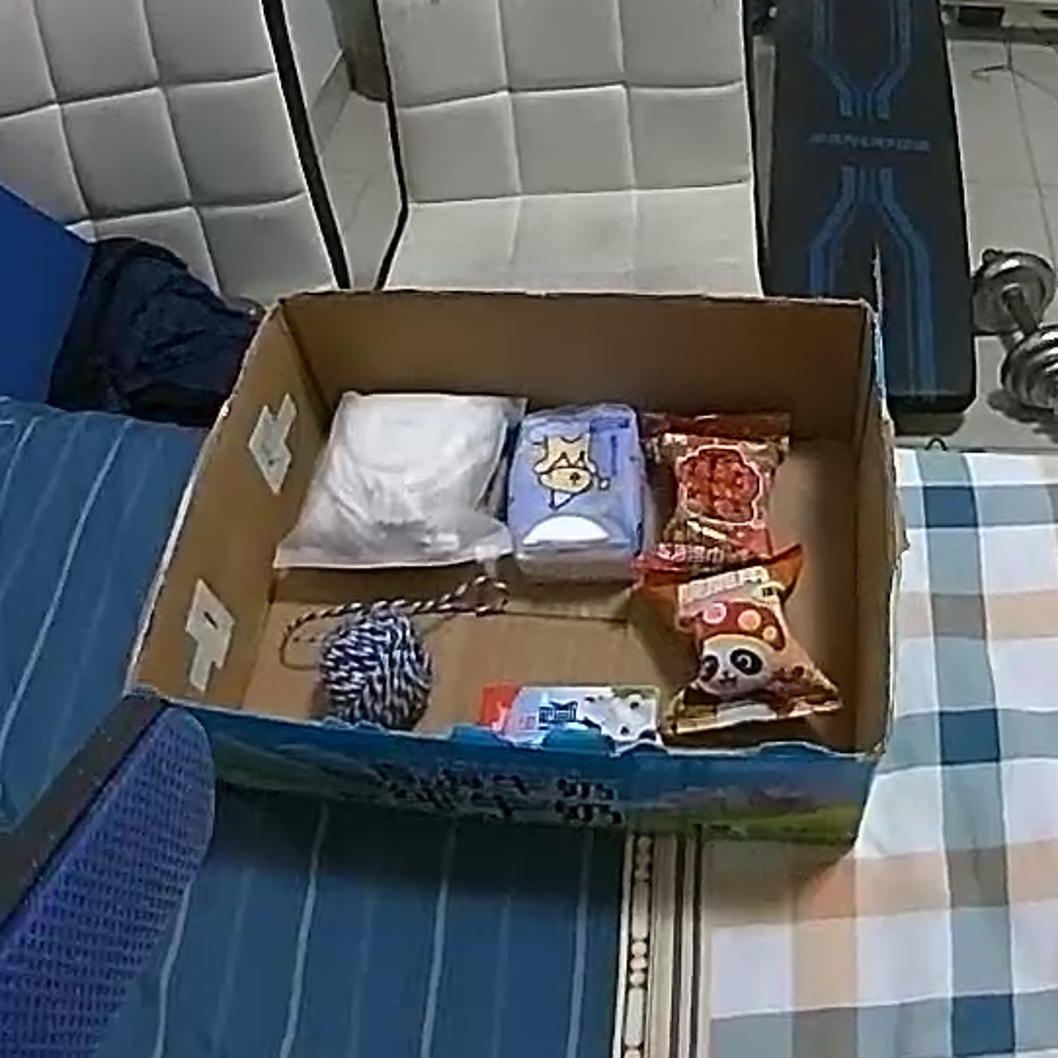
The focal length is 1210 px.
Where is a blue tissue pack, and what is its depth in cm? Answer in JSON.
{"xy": [576, 506], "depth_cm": 62.1}
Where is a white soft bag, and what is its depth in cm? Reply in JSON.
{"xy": [403, 506], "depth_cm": 59.5}
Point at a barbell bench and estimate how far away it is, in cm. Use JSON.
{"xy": [852, 131], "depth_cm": 177.8}
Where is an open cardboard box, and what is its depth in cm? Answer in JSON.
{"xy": [217, 522], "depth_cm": 56.6}
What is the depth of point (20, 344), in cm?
101.5
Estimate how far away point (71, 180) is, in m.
1.113
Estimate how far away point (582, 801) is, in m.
0.497
